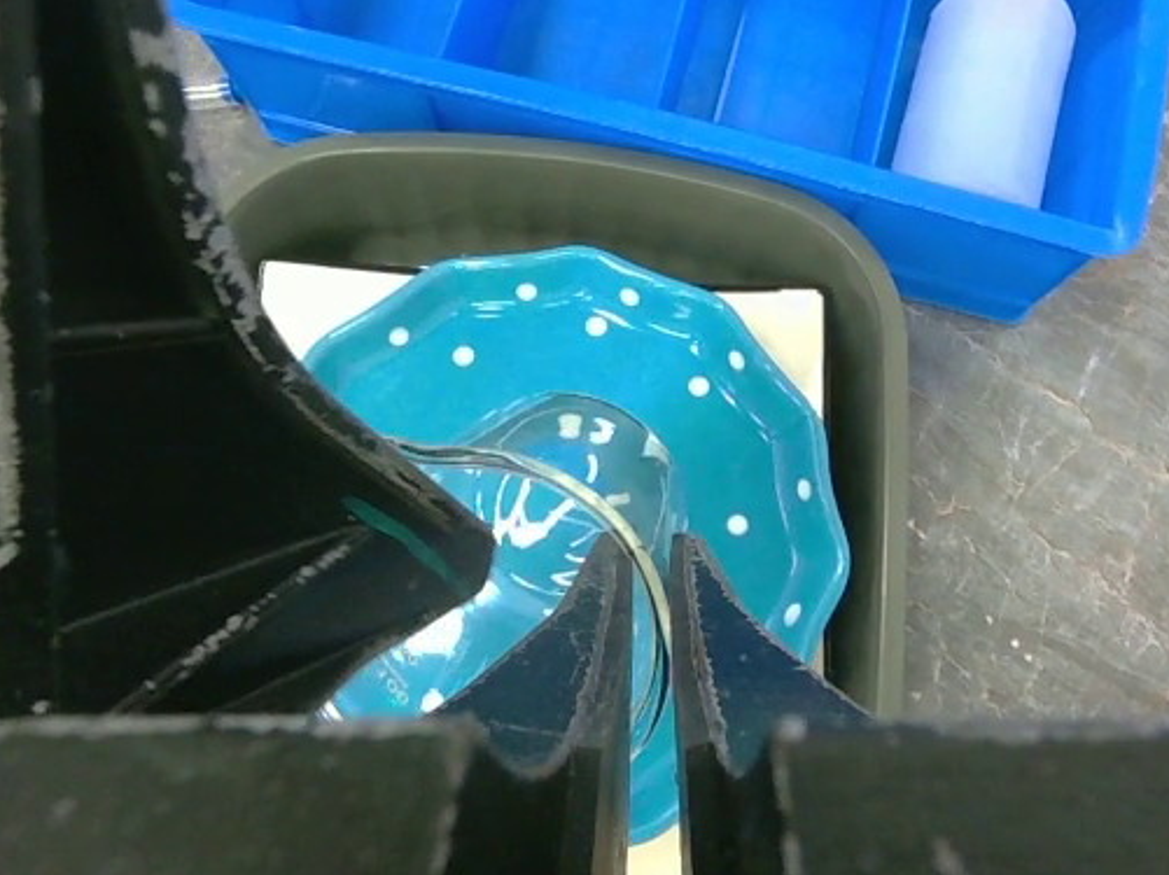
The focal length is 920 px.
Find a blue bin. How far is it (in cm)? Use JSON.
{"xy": [724, 17], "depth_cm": 40.8}
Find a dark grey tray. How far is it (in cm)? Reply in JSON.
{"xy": [397, 204], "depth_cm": 35.1}
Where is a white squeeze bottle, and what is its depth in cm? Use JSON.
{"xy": [999, 43], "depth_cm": 35.0}
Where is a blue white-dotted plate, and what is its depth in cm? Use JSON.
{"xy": [479, 346], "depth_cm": 32.4}
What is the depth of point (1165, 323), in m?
0.390
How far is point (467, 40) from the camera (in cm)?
35.7
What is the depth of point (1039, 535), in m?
0.366
